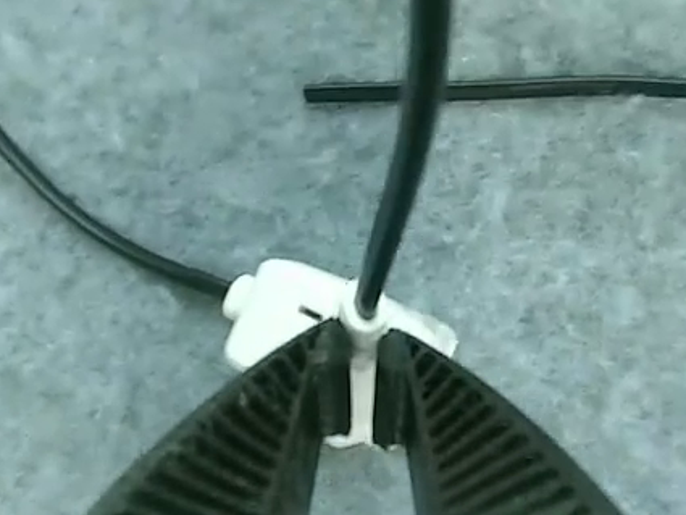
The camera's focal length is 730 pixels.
Input: Can you tell if the white socket located at (265,307) is more than 4.9 inches away from the camera?
(A) Yes (B) No
Output: A
Input: What's the z-distance of the surface at (121,220) from the camera?
(A) 5.1 inches (B) 12.7 inches (C) 8.1 inches (D) 20.0 inches
Output: C
Input: What's the camera's distance to the surface at (680,73)?
(A) 6.4 inches (B) 3.4 inches (C) 12.3 inches (D) 23.3 inches
Output: A
Input: Tell me the distance between the camera and the surface at (123,263).
(A) 13.9 inches (B) 8.0 inches (C) 4.6 inches
Output: B
Input: please estimate depth for the surface at (446,396)
(A) 2.3 inches (B) 4.4 inches
Output: B
